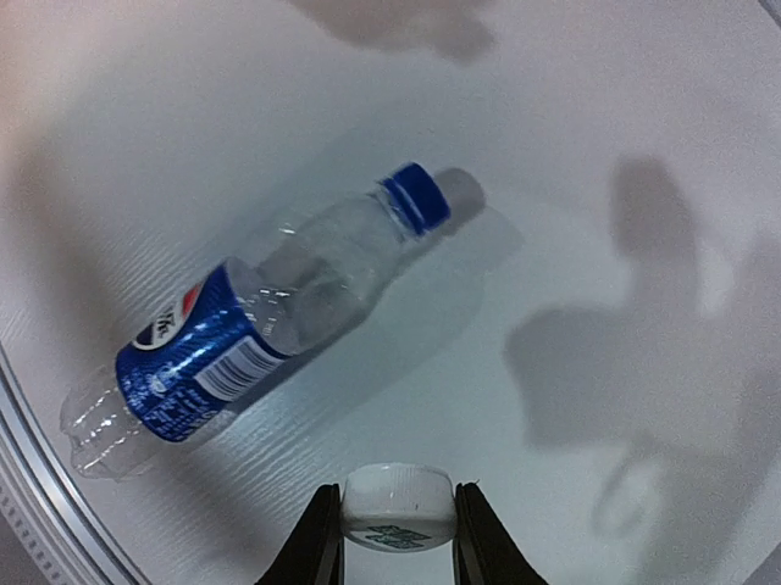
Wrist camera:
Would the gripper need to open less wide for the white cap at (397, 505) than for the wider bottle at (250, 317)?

Yes.

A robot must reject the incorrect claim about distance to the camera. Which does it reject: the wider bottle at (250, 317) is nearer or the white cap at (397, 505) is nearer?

The wider bottle is nearer.

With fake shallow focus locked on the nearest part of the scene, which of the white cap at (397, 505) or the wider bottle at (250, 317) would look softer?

The wider bottle.

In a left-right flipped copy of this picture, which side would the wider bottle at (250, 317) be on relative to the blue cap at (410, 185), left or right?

Right.

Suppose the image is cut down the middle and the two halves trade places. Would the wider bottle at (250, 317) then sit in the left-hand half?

No.

